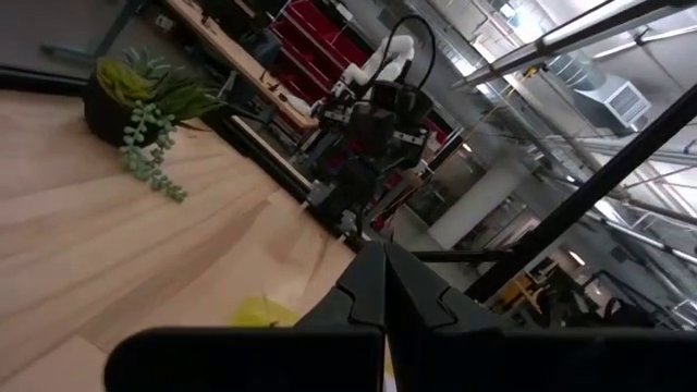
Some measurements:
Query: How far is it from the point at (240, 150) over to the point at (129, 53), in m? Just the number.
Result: 0.313
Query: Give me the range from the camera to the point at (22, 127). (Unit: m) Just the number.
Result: 0.336
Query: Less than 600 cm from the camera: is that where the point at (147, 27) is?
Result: Yep
